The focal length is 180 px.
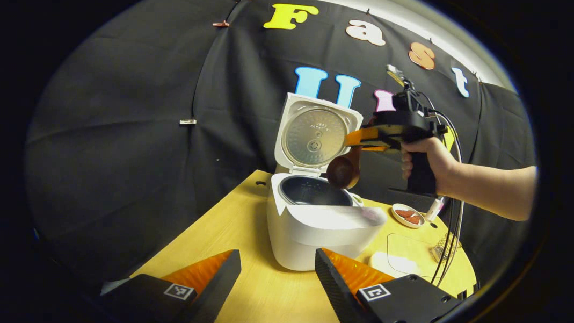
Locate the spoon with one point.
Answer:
(343, 170)

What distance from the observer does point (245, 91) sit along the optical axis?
79.3 centimetres

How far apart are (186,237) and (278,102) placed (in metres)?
0.765

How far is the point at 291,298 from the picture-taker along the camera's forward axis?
0.777ft

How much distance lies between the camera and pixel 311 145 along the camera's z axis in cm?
51.5

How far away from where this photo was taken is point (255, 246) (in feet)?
1.215

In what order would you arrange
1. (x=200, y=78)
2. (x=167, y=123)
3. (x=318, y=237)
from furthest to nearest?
(x=200, y=78) → (x=167, y=123) → (x=318, y=237)

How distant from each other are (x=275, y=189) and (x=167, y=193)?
2.142ft

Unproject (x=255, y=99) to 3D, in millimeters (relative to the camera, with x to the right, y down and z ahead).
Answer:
(-151, -356, 806)

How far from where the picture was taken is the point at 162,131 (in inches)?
24.05

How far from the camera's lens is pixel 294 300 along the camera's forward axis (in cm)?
23.0

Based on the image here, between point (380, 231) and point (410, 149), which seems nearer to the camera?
point (410, 149)

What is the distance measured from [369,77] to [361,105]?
0.636 feet

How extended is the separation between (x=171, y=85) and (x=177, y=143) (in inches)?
12.83

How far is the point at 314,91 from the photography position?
0.787 metres

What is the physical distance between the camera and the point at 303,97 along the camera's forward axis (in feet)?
1.398

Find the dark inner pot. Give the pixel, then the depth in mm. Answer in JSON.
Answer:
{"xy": [313, 191], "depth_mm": 546}

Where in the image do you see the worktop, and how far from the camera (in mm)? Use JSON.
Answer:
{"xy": [263, 299], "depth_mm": 222}

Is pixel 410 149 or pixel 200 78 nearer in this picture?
pixel 410 149

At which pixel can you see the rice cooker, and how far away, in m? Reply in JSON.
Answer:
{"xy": [318, 224], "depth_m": 0.259}

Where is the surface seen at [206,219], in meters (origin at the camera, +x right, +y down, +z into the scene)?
(-0.224, 0.182, 0.416)
